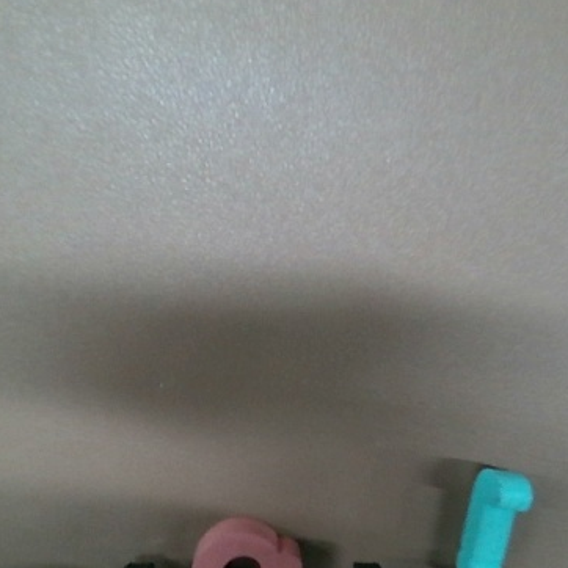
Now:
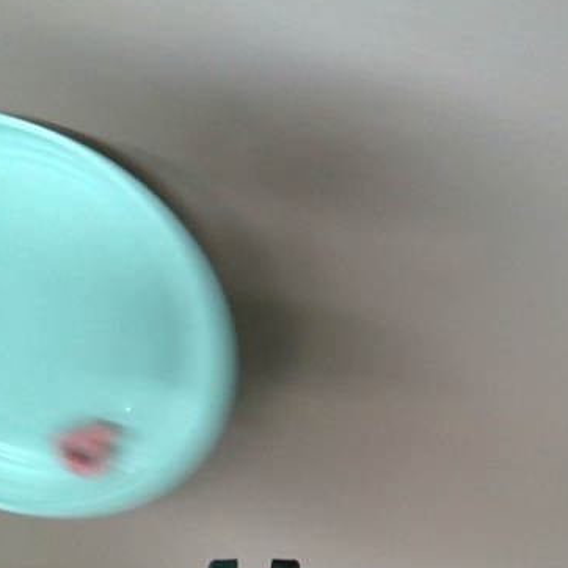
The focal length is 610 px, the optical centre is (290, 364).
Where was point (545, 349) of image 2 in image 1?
out of view
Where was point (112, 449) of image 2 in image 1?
out of view
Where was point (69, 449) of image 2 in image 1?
out of view
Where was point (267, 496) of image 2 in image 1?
out of view
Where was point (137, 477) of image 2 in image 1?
out of view
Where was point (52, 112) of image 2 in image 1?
out of view
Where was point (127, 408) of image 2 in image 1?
out of view
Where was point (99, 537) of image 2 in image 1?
out of view
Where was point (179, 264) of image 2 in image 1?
out of view
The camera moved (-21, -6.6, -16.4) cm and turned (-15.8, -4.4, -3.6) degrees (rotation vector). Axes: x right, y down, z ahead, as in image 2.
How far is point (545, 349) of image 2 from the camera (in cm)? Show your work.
Same point in image 1: out of view, so can't triangulate
Estimated depth: about 29.2 cm
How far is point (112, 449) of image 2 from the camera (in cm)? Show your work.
Same point in image 1: out of view, so can't triangulate
Estimated depth: about 31.7 cm
